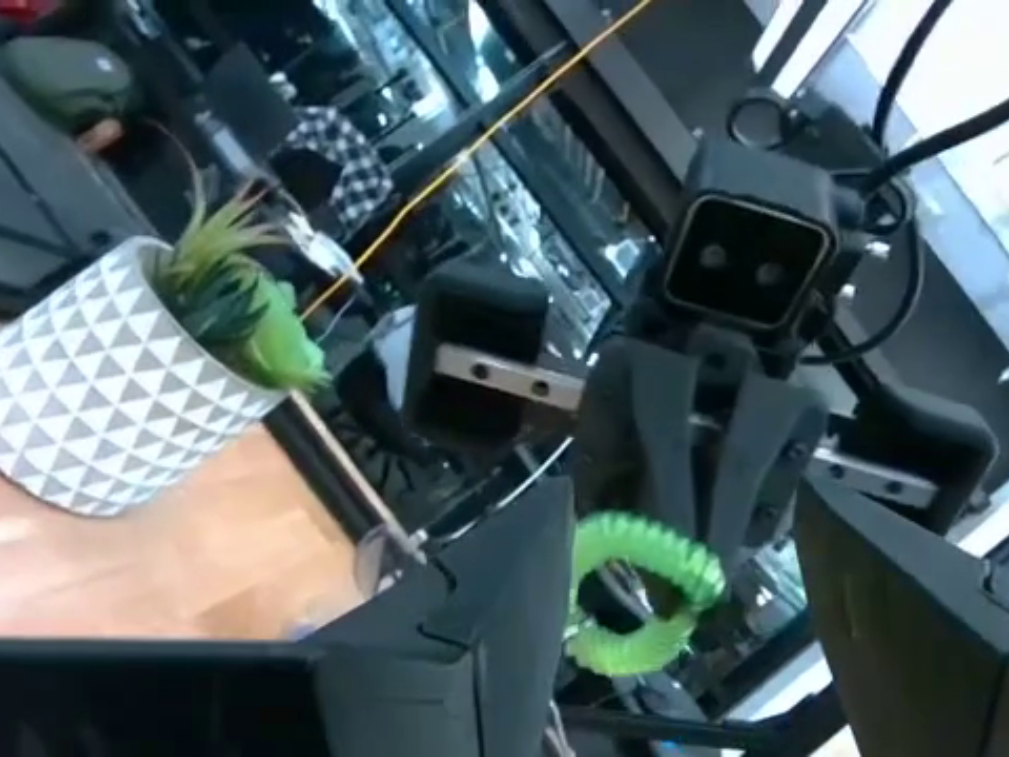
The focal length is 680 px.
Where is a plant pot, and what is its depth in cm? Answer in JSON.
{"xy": [97, 402], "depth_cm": 37.6}
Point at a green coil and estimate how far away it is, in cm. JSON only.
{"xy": [625, 537], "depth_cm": 15.6}
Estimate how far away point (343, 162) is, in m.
2.57
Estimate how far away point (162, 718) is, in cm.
3.7
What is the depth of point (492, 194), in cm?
375.7
